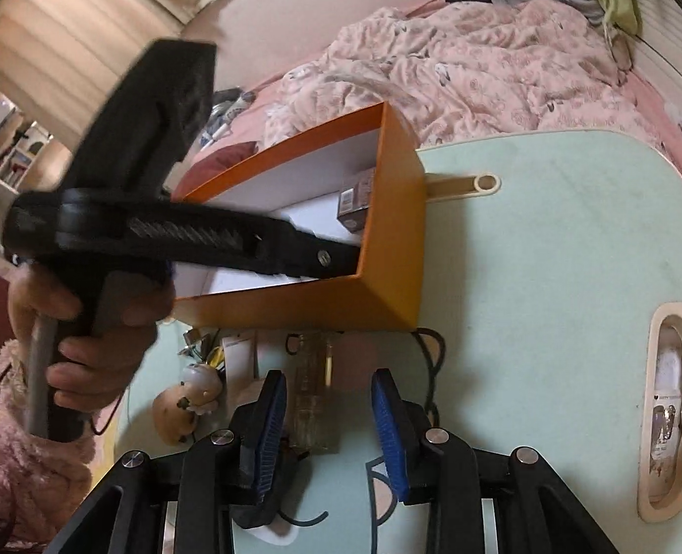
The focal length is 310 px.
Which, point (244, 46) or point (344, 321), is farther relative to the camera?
point (244, 46)

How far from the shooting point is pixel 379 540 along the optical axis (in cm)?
11.4

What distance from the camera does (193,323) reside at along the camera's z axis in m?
0.273

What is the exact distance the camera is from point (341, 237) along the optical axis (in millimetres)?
226

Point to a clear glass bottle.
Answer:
(312, 393)

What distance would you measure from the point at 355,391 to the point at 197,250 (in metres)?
0.122

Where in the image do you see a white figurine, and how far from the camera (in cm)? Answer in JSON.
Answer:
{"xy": [203, 379], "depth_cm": 20.3}

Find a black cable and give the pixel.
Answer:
(433, 353)

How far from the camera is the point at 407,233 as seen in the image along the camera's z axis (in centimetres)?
16.5

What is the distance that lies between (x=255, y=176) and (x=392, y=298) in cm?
18.1

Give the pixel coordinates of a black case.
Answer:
[268,502]

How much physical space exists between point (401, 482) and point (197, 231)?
91 millimetres

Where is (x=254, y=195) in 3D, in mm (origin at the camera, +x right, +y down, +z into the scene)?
(-82, -79, 278)

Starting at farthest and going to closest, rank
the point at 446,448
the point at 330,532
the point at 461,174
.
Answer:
the point at 461,174
the point at 330,532
the point at 446,448

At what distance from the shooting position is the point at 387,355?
16.9 centimetres

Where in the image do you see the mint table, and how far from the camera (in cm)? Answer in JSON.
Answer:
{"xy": [552, 284], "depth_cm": 13.4}

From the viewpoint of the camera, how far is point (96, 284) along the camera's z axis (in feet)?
0.306

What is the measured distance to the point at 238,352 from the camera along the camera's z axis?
223 mm

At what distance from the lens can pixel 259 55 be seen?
1.194m

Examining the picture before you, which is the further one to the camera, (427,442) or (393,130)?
(393,130)

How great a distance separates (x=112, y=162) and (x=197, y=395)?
0.178m

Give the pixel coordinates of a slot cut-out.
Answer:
(668, 419)

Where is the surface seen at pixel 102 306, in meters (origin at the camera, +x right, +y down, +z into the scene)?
(-0.100, 0.010, 0.100)
